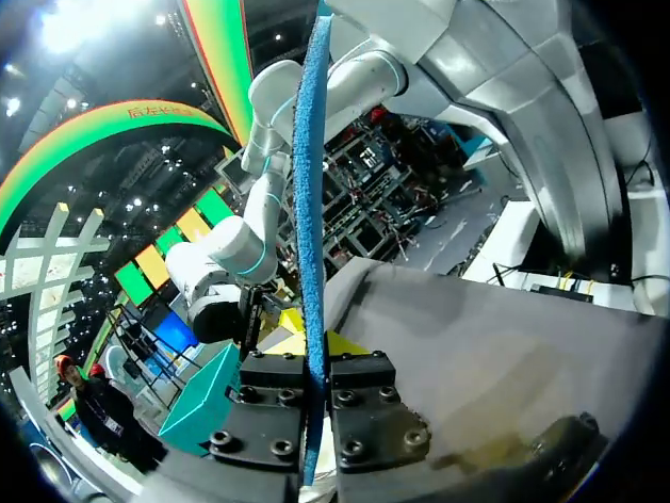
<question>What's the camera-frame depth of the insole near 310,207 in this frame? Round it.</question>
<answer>7 cm</answer>
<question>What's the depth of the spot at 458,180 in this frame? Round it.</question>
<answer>293 cm</answer>
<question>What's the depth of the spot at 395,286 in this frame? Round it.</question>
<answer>58 cm</answer>
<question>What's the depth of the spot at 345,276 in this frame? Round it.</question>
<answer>95 cm</answer>
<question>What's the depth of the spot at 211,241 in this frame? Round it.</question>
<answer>43 cm</answer>
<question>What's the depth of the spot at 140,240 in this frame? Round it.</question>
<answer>492 cm</answer>
